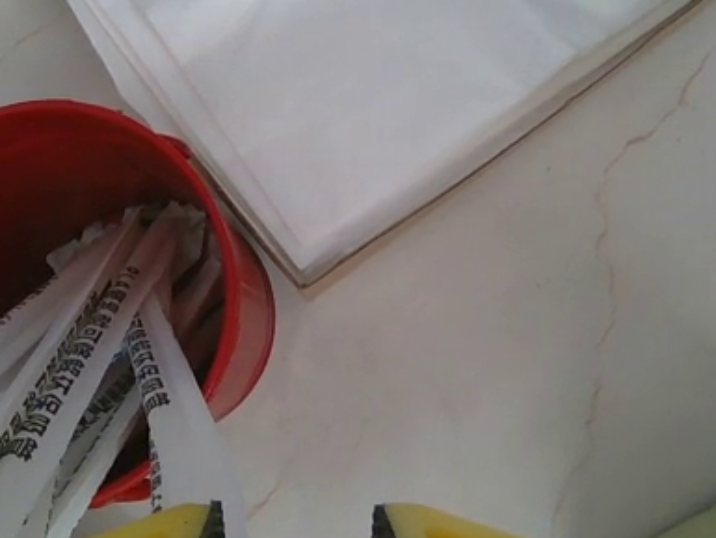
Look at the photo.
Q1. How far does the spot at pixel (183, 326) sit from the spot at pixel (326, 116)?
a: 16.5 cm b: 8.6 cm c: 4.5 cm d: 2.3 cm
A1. b

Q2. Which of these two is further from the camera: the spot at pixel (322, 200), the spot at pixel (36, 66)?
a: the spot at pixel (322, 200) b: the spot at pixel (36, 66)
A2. b

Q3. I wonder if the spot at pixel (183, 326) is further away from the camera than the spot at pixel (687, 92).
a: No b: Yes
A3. a

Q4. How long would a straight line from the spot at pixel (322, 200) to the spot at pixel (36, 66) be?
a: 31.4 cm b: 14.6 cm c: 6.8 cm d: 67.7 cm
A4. b

